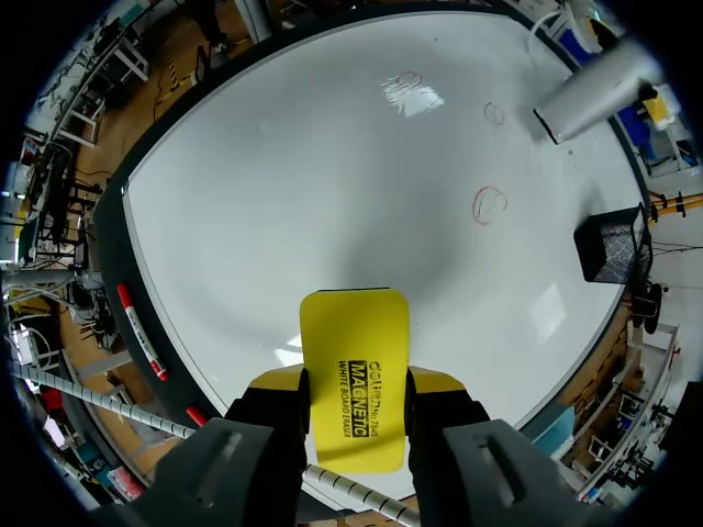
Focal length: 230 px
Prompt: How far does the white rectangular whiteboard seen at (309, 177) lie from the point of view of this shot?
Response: I'd estimate 19.1 centimeters.

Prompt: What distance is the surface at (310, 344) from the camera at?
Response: Roughly 9.5 centimeters from the viewpoint.

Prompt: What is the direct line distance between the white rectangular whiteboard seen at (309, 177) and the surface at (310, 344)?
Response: The distance is about 15.0 centimeters.

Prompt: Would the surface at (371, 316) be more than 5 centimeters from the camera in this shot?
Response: Yes.

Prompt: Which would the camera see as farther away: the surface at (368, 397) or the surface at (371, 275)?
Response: The surface at (371, 275) is further away.

